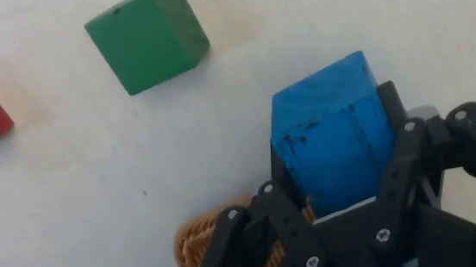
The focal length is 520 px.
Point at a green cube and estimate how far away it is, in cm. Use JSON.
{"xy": [147, 38], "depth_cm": 31.5}
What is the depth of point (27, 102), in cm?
40.0
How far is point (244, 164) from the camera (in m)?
0.413
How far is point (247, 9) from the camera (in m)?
0.350
